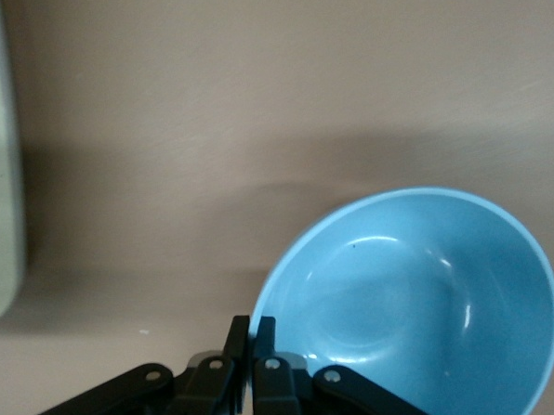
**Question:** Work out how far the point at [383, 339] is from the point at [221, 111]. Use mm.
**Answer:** about 155 mm

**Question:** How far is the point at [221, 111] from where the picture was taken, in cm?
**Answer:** about 21 cm

